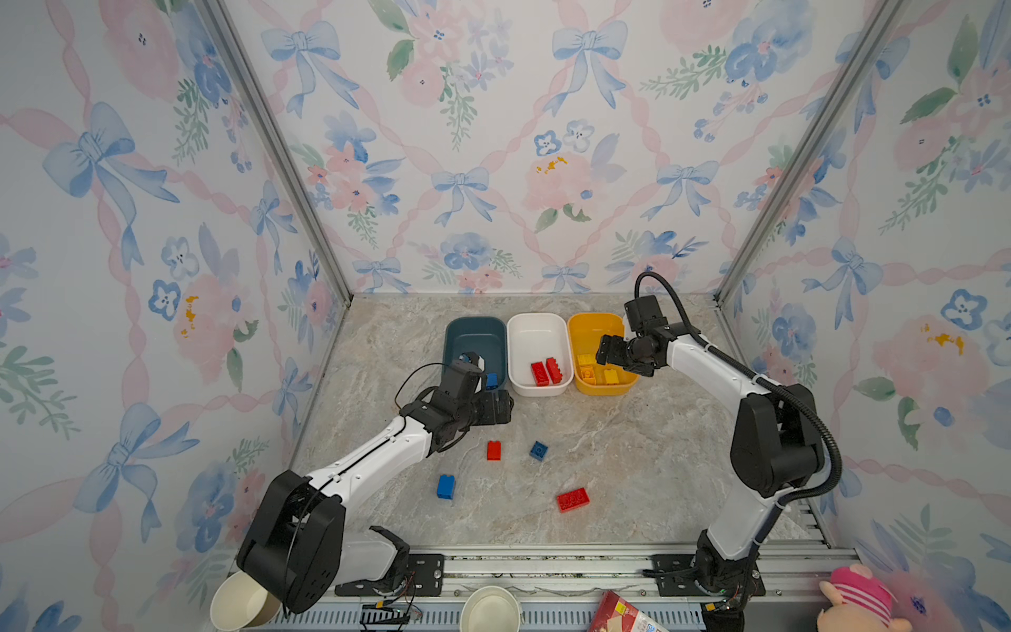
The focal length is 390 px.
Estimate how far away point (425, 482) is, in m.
0.870
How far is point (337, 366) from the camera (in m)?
1.069
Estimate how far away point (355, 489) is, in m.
0.462
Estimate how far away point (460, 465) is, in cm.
89.5
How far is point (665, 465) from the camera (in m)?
0.899
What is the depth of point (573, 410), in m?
0.986
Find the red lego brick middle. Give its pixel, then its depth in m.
(556, 375), 1.024 m
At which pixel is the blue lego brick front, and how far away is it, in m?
(446, 483), 0.853 m
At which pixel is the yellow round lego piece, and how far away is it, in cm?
(586, 372), 100.6 cm
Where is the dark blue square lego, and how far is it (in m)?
(538, 450), 0.899 m
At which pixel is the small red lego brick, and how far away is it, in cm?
(494, 448), 91.5 cm
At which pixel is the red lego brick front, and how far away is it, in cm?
(569, 501), 83.2 cm
